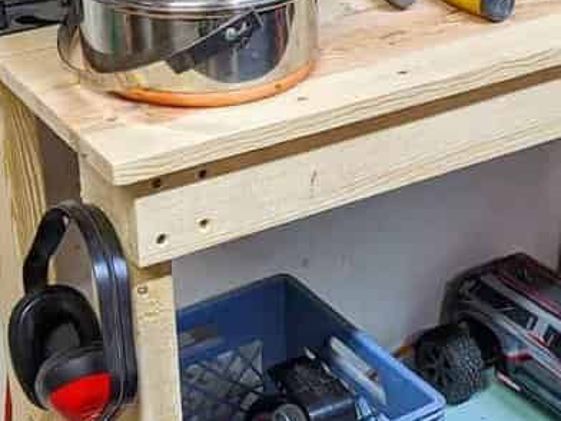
(1) What depth does the camera see the stainless steel pot at? I need it in m. Just the number.
Solution: 1.67
